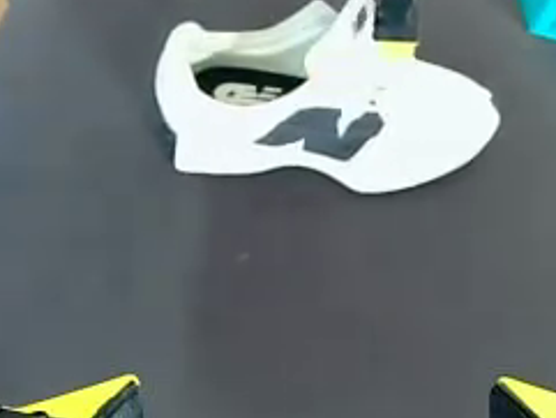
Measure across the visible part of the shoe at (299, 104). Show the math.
Physical span ~ 22.2 cm
Edge pixels: (175, 140), (437, 66)
Span in pixels = sqrt((437 - 175)**2 + (140 - 66)**2) = 272 px
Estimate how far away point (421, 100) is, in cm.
37.0
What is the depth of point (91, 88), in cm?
43.5
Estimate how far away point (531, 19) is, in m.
0.515
